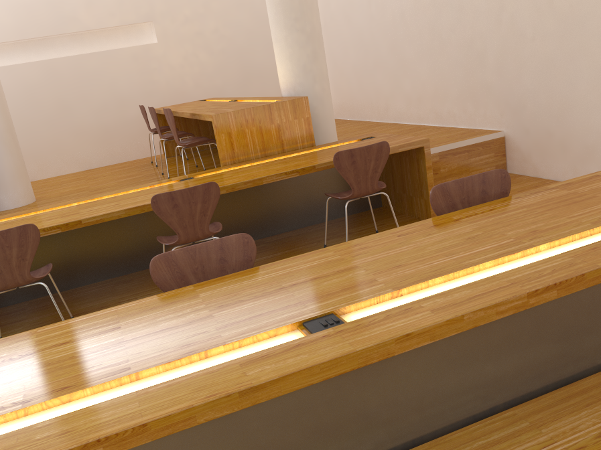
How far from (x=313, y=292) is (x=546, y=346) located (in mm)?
653

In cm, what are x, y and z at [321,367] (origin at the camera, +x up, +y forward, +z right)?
(-33, 135, 5)

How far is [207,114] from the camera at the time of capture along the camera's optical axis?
4453 millimetres

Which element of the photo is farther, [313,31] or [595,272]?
[313,31]

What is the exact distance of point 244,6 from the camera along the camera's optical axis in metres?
7.83

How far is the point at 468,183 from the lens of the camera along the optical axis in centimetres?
245

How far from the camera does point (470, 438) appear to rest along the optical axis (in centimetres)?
148

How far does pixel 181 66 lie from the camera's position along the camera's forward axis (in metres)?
7.70

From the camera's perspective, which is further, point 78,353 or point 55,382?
point 78,353

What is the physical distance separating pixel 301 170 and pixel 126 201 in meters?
1.10

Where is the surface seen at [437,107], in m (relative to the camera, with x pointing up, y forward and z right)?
(1.20, 6.10, 1.40)

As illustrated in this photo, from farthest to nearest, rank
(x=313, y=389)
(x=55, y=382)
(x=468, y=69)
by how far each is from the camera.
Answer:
1. (x=468, y=69)
2. (x=55, y=382)
3. (x=313, y=389)

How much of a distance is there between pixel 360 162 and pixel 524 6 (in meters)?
2.17

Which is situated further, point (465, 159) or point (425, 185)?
point (465, 159)

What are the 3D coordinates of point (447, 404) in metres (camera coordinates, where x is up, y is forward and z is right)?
(-0.46, 1.52, 0.38)

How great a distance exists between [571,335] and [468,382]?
13.4 inches

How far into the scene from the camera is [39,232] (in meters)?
3.05

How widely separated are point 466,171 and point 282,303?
3837mm

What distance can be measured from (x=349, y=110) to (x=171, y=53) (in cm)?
243

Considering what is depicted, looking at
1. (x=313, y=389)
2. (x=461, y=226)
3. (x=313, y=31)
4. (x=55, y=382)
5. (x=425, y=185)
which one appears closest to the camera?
(x=313, y=389)

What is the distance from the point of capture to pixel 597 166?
14.4 ft

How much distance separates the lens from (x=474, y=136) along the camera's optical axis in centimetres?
522

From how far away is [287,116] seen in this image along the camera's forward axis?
14.8 feet
